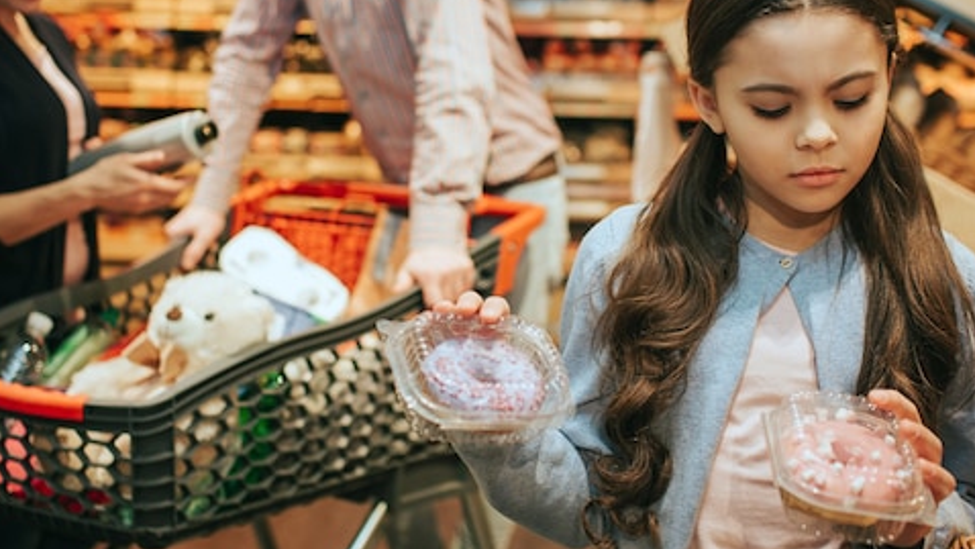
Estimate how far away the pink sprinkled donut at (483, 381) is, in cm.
111.1
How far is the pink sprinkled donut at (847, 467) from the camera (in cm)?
97.3
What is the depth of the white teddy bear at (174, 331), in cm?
156.4
